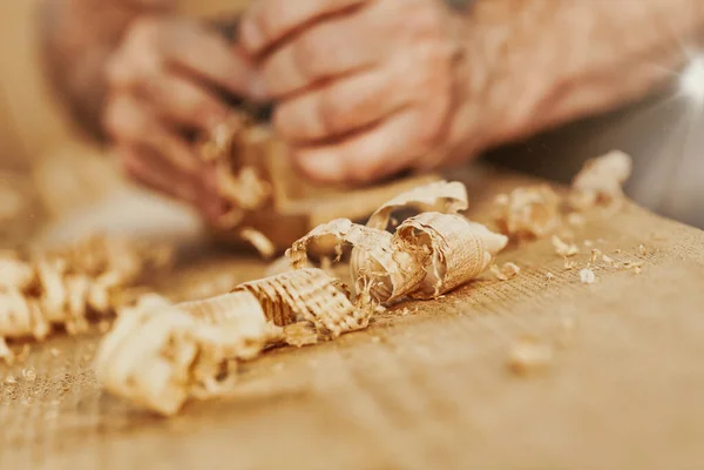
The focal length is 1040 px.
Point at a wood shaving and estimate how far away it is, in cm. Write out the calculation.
Location: (290, 304)
Opposite edges: (100, 378), (484, 227)
Size in pixels = sqrt((484 - 100)^2 + (378 - 227)^2) = 413 px
Physical size ≈ 14.0 cm
Depth = focal length * physical size / size in pixels = 1040 * 14.0 / 413 = 35.3 cm
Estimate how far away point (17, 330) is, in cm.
42.4
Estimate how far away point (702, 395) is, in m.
0.284
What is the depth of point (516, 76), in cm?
52.0
